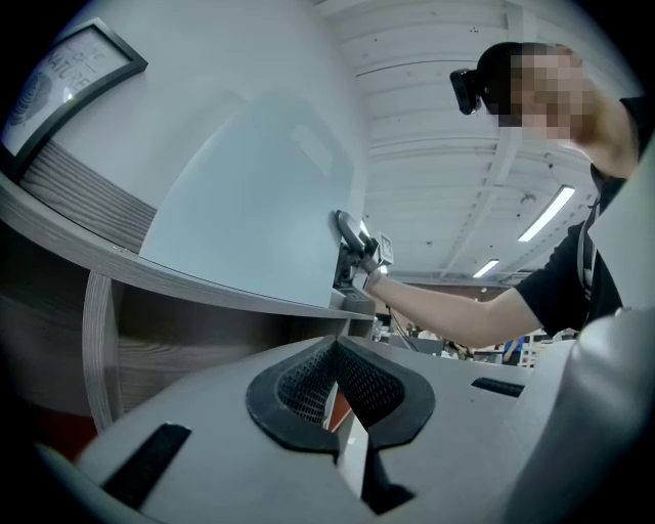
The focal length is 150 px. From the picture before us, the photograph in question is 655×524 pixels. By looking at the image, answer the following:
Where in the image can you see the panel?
(256,215)

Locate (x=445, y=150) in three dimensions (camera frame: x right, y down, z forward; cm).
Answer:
(119.5, -114.8, 117.0)

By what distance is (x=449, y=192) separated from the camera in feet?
5.383

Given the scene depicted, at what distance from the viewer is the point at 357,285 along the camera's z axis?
0.947ft

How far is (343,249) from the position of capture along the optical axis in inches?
12.47

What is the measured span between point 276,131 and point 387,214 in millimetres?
2525

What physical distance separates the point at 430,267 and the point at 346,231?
15.227 ft

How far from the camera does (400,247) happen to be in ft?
10.774

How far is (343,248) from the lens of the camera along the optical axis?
1.037ft

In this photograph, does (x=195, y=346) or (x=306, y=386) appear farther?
(x=195, y=346)

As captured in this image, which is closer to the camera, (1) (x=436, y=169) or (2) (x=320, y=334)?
(2) (x=320, y=334)

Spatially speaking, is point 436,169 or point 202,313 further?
point 436,169

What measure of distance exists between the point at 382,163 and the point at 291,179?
182.6 centimetres

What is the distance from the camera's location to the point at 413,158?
1.378 meters

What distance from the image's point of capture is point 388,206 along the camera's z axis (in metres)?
2.212

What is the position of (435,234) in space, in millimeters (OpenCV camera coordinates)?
(1982, -507, 2562)

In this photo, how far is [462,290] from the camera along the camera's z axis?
3.664 m

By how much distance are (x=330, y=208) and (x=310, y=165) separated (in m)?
0.078
